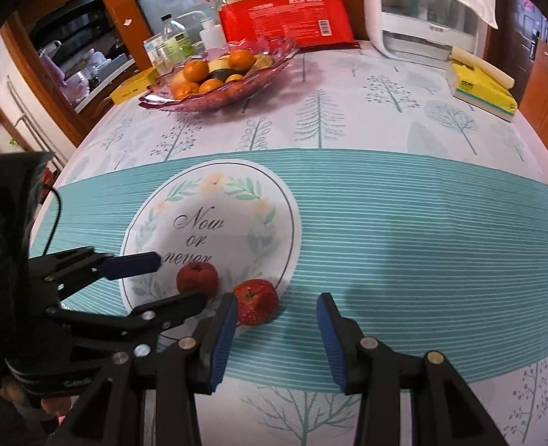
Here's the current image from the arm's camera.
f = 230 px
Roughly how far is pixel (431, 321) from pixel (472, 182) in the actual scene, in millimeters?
~167mm
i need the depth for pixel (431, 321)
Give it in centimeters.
~13.4cm
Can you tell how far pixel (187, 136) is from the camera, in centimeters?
~31.4cm
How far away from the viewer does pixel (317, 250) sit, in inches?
~7.3in
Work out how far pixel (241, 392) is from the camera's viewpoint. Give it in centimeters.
~13.6cm
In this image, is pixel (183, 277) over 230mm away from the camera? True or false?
False
